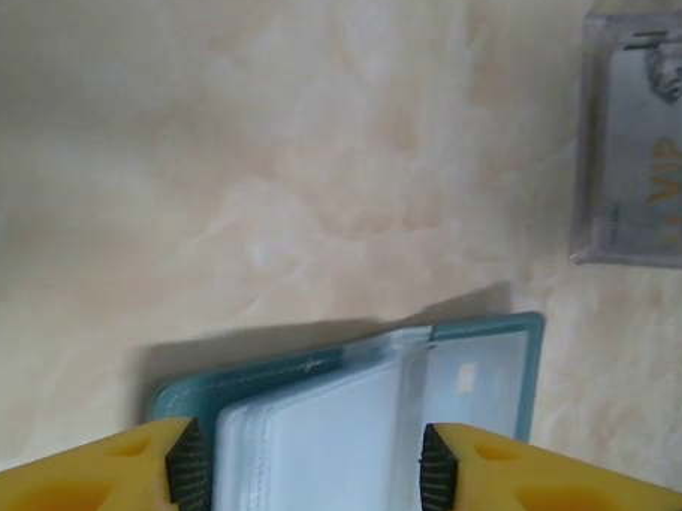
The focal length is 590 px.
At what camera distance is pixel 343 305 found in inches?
6.87

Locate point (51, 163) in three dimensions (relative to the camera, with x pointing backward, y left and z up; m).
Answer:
(-0.112, 0.057, 0.018)

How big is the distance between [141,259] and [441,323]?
0.362ft

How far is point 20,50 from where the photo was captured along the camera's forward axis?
4.13 inches

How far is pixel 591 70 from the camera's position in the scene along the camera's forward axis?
0.832 ft

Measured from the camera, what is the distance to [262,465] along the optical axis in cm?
14.4

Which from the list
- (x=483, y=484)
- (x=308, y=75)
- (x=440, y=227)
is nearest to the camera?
(x=483, y=484)

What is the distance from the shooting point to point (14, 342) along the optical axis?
0.113 meters

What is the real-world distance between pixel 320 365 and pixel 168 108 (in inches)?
3.16

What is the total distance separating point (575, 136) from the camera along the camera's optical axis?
252 millimetres

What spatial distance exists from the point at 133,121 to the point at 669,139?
0.719 feet

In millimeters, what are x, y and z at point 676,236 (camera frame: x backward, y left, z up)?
(-256, -142, 8)

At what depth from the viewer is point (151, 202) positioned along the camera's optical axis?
5.05 inches

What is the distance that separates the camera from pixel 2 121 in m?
0.105

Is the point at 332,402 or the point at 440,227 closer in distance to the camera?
the point at 332,402

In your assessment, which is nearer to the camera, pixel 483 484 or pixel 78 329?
pixel 483 484

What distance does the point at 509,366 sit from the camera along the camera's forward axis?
222 mm

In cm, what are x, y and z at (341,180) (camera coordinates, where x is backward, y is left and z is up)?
(-16.6, 0.0, 2.1)

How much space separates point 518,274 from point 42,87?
0.614 ft

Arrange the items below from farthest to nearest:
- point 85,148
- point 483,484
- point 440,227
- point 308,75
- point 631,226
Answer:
point 631,226, point 440,227, point 308,75, point 85,148, point 483,484

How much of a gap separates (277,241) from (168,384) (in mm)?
45

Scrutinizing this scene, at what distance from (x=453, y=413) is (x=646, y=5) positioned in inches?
8.47

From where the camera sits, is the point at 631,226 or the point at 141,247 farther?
the point at 631,226
